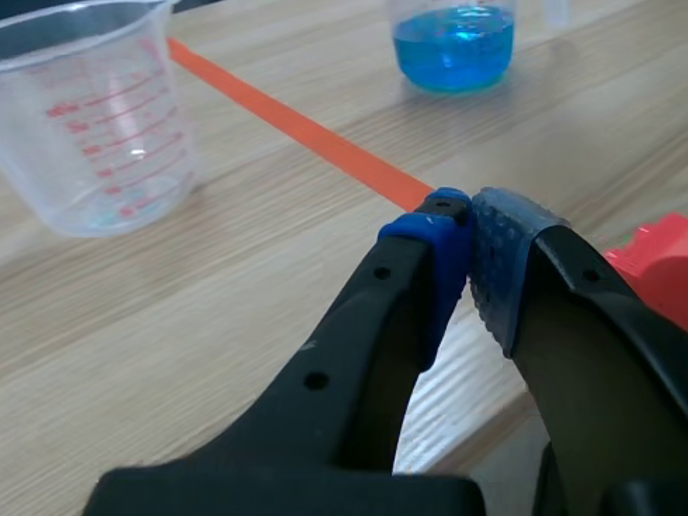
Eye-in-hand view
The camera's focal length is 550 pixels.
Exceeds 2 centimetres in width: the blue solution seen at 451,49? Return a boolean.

True

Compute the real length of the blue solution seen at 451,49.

7.2 centimetres

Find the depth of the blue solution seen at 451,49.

32.7 centimetres

